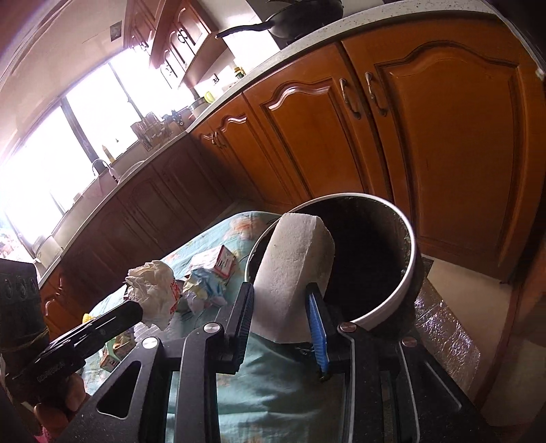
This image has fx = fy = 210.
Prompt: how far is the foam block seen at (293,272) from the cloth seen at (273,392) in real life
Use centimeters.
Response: 13.3 cm or so.

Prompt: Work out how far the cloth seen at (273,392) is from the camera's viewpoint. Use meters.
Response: The depth is 0.158 m.

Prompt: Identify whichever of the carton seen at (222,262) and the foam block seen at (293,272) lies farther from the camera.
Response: The carton, it's more distant.

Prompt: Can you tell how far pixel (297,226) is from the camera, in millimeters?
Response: 137 mm.

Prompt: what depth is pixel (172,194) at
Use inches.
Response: 53.1 in.

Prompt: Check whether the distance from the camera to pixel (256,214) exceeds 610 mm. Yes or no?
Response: No

